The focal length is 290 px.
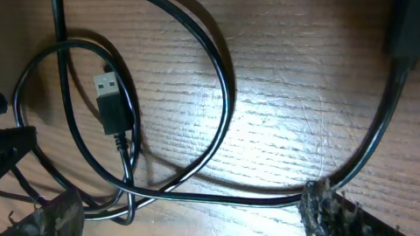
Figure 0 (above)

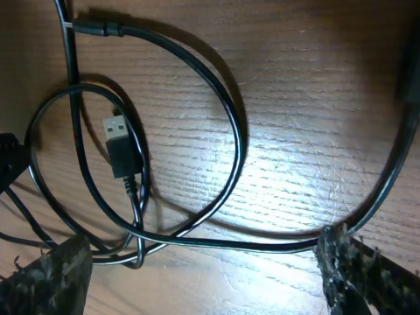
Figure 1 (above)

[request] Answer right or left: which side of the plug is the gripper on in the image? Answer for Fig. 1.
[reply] Right
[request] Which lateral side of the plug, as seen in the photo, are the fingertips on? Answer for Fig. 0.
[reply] Right
